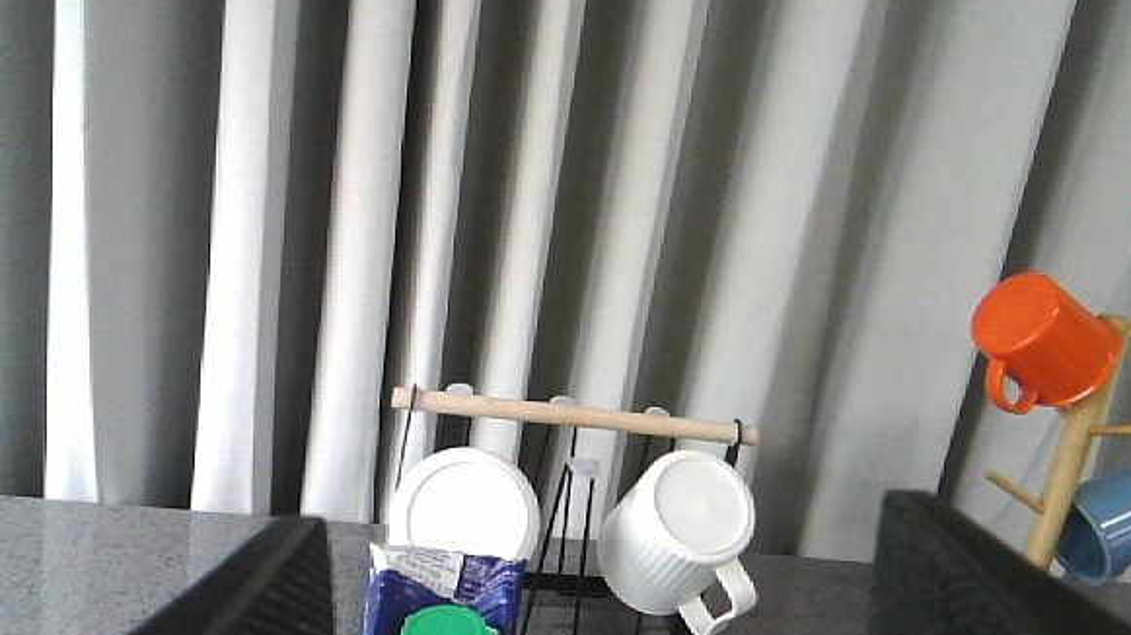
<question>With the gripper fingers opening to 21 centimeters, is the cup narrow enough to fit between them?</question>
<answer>Yes.</answer>
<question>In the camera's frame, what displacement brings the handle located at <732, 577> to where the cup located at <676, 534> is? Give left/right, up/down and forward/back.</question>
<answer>Left 3.5 centimeters; up 2.7 centimeters; back 0.3 centimeters.</answer>
